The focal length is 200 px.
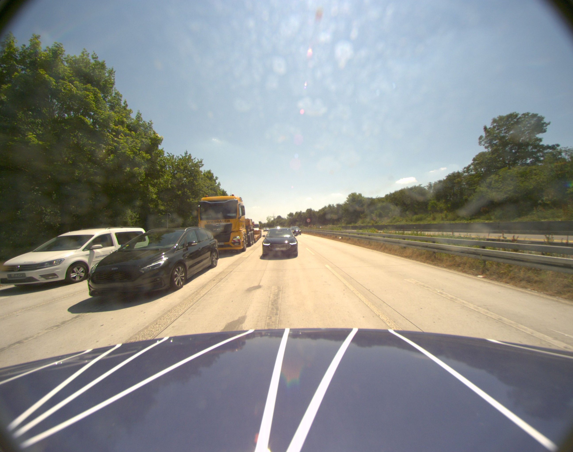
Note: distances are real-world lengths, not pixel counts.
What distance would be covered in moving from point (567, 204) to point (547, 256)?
21775mm

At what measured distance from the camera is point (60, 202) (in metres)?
11.3

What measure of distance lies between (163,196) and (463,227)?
111ft

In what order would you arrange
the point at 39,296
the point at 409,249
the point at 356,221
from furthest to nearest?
the point at 356,221 > the point at 409,249 > the point at 39,296

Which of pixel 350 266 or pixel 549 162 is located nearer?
pixel 350 266

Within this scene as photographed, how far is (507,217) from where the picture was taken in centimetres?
1998

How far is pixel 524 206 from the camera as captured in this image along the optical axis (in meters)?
19.7

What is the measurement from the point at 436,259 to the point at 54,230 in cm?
2224

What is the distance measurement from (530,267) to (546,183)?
899 inches

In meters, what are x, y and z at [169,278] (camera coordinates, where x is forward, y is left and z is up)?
(4.88, 2.87, -1.23)

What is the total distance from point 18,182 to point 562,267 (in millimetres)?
18540

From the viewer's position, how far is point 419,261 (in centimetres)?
820

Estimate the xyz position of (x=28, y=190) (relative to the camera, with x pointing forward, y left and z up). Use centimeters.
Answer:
(921, 1186, 174)

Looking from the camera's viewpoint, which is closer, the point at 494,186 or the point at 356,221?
the point at 494,186

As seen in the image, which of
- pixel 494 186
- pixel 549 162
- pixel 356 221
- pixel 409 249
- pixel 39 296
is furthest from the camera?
pixel 356 221

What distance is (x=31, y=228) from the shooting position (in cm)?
1103

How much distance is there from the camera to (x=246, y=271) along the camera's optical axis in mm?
7695

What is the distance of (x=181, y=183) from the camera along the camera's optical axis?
22.2m

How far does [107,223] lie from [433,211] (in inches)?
1523

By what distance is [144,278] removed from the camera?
445 cm

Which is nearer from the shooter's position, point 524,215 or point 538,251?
point 538,251

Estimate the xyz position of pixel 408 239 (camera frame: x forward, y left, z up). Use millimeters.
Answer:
(9612, -5779, -529)

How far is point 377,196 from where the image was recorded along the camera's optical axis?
49158mm
